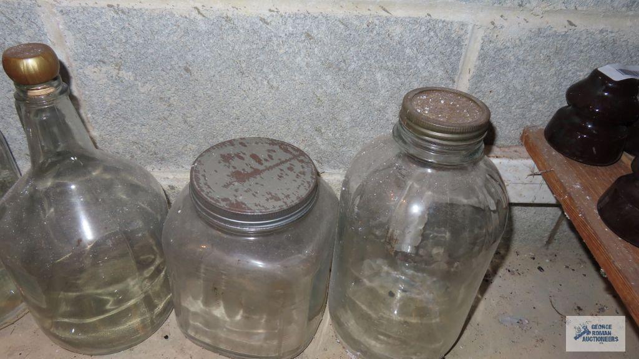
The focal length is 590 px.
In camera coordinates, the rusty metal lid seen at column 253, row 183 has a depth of 545 mm.
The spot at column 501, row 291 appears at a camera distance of 715 mm.
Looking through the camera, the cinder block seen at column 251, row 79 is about 613 mm away.
